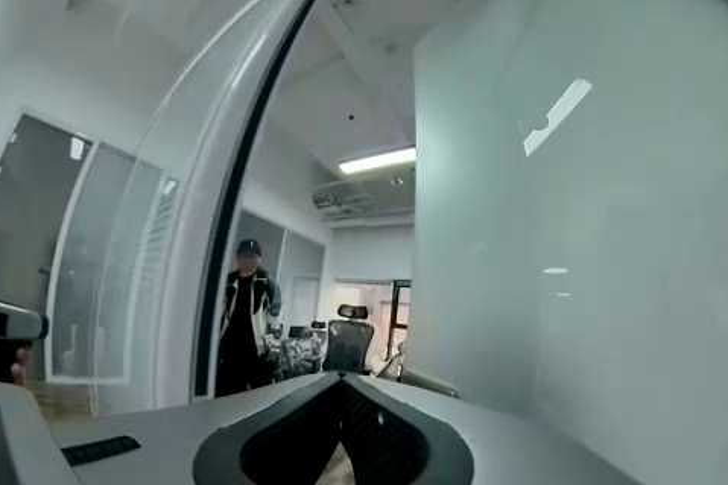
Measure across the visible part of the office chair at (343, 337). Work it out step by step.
Real size ≈ 44.2 cm
Endpoints: (328, 336), (369, 341)
Size in the image = sqrt((369 - 328)^2 + (341 - 336)^2) = 41 px
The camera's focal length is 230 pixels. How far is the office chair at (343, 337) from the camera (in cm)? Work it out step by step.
Distance from the camera = focal length * real size / size in the image = 230 * 44.2 / 41 = 248.0 cm
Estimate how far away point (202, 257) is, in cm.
27.5
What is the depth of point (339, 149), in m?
3.590
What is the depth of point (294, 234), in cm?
386.2
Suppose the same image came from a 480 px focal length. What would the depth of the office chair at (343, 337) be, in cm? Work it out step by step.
Distance from the camera = focal length * real size / size in the image = 480 * 44.2 / 41 = 517.5 cm
